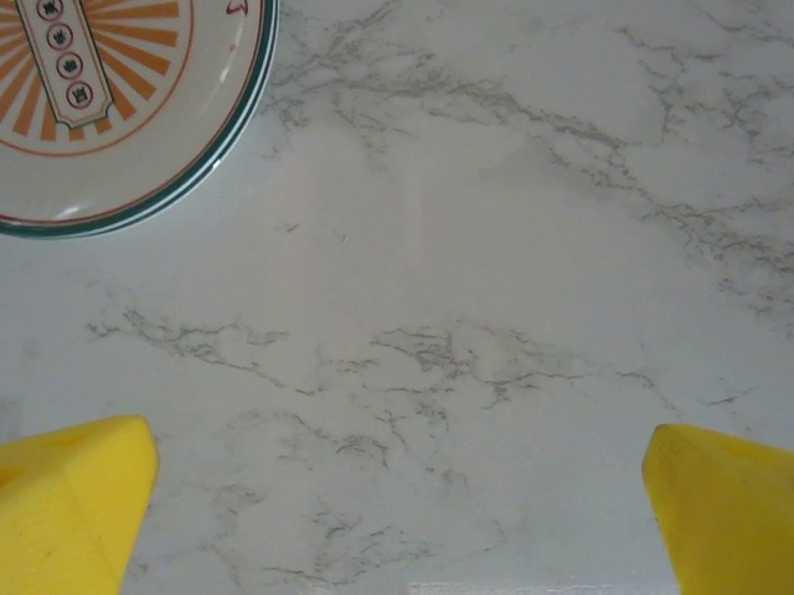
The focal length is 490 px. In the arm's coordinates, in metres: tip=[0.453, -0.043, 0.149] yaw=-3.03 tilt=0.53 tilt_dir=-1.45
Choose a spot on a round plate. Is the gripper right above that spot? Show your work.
Round plate: pixel (128, 96)
Where the gripper would land: (402, 361)
Error right in the image ≈ -0.127 m
Error up in the image ≈ 0.122 m
Image right, in the arm's axes = (cos(yaw), sin(yaw)) = (cos(-3.03), sin(-3.03)) = (-0.994, -0.111)
Image up, in the arm's axes = (-sin(yaw), cos(yaw)) = (0.111, -0.994)
Move = error right × image right + error up × image up = -0.127 × (-0.994, -0.111) + 0.122 × (0.111, -0.994) = (0.140, -0.107) m
New position = tip + move = (0.453, -0.043) + (0.140, -0.107) = (0.593, -0.150) m
Length of the move = √(0.140² + (-0.107)²) = 0.176 m
Lined up (within 0.02 m)? 0.176 ≥ 0.02, so no
